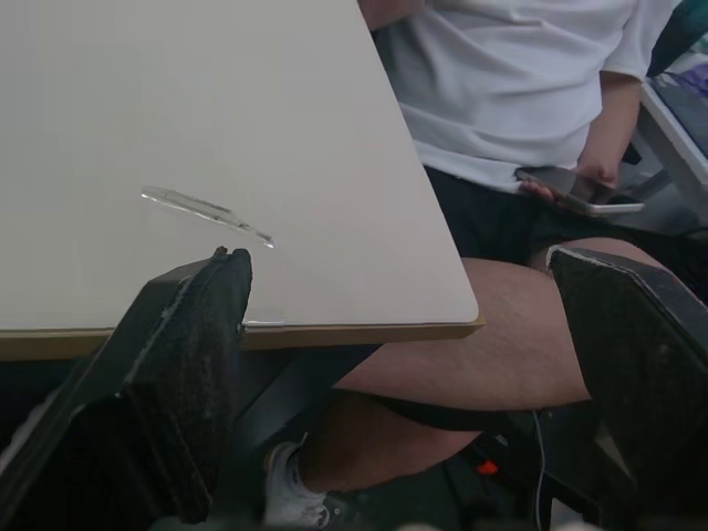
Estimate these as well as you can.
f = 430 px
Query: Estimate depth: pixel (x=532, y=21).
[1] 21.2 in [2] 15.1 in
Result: 1
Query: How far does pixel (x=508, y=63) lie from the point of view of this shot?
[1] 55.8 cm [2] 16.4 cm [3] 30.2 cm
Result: 1
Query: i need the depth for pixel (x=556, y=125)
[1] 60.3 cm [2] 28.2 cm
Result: 1
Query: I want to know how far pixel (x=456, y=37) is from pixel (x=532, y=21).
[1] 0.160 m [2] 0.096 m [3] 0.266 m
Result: 2
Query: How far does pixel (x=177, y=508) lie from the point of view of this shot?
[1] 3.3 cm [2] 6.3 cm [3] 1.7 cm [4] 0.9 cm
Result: 2
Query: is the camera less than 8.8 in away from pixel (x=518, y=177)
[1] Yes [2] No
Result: 2
